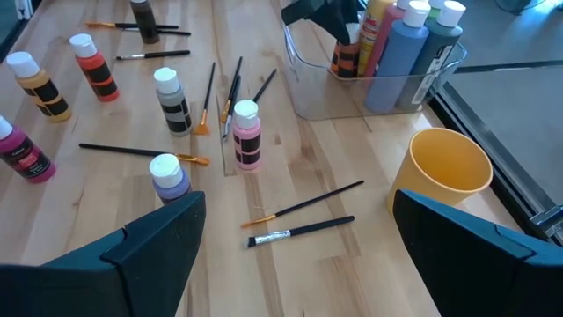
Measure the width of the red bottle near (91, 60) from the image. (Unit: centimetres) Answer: About 3.3 centimetres
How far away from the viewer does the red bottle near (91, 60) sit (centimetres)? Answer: About 39.9 centimetres
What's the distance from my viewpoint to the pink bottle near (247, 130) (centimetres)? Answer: About 33.0 centimetres
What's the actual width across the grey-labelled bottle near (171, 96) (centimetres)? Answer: About 3.2 centimetres
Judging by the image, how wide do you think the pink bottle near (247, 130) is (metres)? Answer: About 0.032 metres
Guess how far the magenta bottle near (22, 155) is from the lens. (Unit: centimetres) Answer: About 32.2 centimetres
